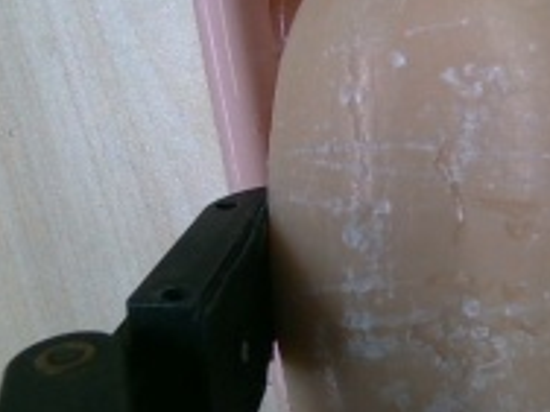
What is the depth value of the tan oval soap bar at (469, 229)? 71 mm
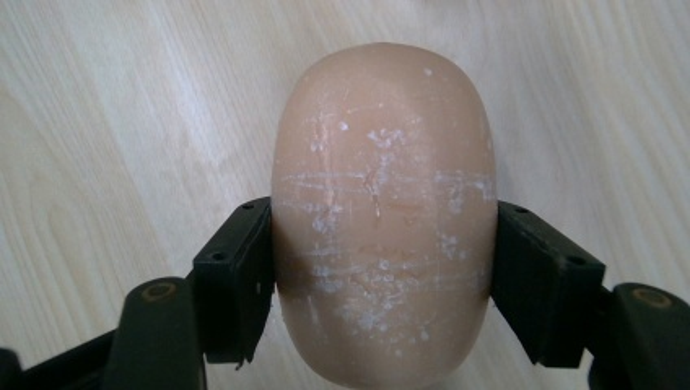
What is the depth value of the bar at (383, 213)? 74 mm
